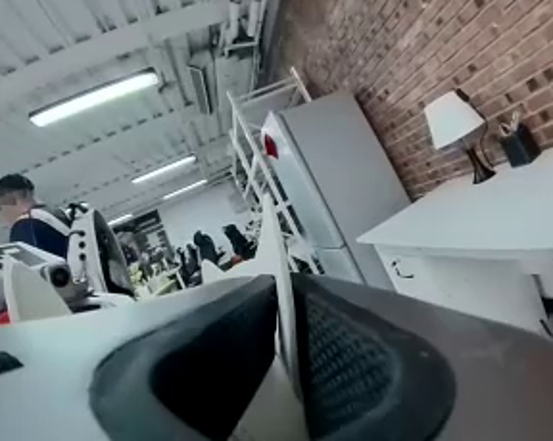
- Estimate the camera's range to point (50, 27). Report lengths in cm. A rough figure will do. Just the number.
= 159
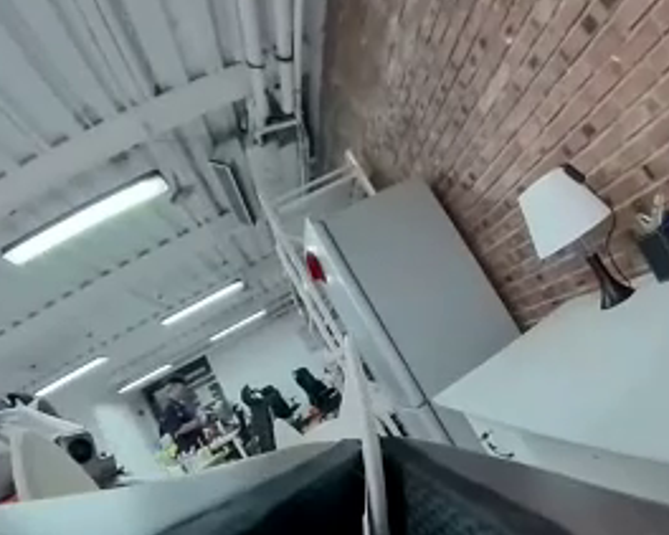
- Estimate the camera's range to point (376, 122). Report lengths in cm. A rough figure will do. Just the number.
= 195
